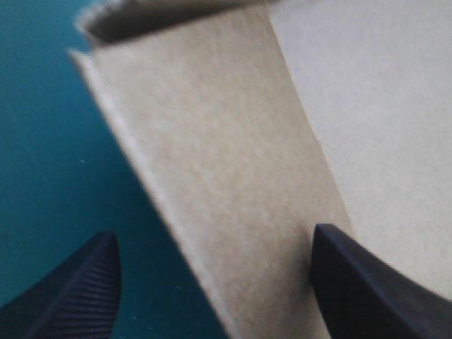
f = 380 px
[request] Robot, is the cover at x=214, y=136 under 3 centimeters from your finger tips?
[reply] No
